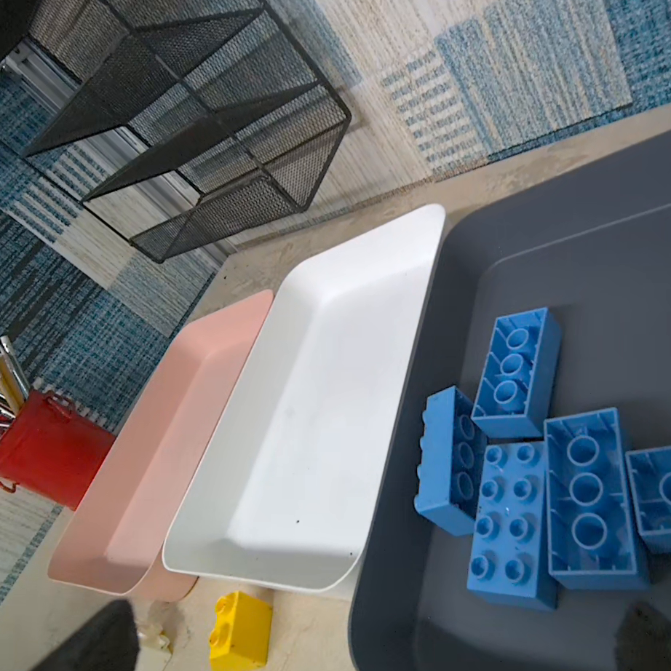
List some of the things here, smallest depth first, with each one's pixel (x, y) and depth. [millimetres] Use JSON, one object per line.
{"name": "blue toy brick", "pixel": [594, 543], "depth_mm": 194}
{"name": "blue toy brick", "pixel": [506, 566], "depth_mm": 201}
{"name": "blue toy brick", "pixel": [453, 448], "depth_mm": 242}
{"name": "blue toy brick", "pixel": [513, 400], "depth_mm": 246}
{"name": "white tray", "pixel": [282, 495], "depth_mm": 355}
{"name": "pink tray", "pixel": [113, 544], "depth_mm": 473}

